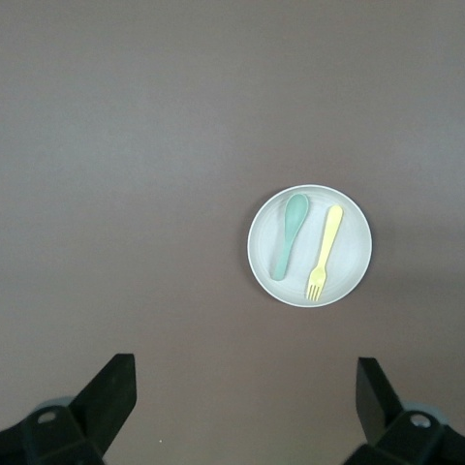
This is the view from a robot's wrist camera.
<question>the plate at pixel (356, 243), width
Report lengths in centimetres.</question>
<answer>20.2</answer>
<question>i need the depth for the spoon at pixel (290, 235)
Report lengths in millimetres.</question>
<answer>611</answer>
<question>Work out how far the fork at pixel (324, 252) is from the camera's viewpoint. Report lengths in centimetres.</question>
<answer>61.8</answer>
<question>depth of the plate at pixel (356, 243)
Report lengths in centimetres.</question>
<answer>62.1</answer>
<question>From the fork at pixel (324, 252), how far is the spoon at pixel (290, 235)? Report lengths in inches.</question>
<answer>2.5</answer>
